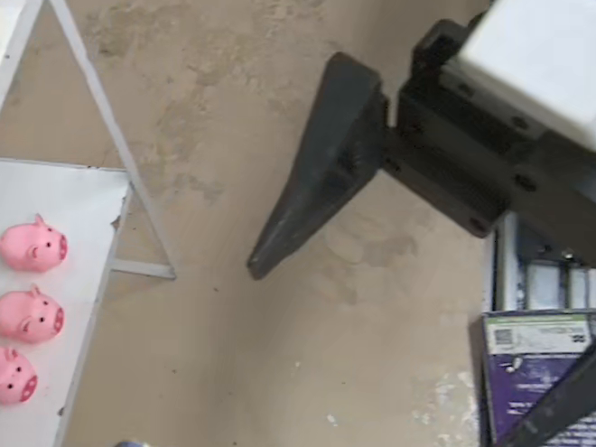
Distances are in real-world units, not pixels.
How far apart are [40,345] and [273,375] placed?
0.726ft

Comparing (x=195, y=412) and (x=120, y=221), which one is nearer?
(x=120, y=221)

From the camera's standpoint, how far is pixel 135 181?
0.437 meters

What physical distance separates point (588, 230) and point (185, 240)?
1.417 ft

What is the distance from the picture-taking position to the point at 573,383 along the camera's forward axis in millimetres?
196

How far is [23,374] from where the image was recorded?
34.9 cm

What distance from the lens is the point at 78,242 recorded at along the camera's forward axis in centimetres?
41.3

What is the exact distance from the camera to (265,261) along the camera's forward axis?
236 millimetres

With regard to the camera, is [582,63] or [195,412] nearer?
[582,63]

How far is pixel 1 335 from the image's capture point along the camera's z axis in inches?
14.97

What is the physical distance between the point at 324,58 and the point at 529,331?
0.335 meters

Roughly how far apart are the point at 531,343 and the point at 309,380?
0.170 meters

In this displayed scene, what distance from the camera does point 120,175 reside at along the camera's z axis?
43.9cm

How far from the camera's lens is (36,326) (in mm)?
362

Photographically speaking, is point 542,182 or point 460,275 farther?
point 460,275

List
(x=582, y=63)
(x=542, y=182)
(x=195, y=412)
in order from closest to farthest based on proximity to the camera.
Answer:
(x=582, y=63) → (x=542, y=182) → (x=195, y=412)

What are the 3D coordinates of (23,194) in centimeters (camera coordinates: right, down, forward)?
(-21.1, -2.2, 43.4)

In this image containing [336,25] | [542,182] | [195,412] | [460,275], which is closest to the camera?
[542,182]

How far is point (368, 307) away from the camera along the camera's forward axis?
1.846 feet

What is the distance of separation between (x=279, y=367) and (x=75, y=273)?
0.692 ft

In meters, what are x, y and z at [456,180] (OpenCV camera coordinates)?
(0.057, -0.015, 0.261)

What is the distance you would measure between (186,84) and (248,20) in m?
0.105

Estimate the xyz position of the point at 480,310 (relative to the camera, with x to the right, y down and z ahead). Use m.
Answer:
(0.143, 0.070, 0.560)
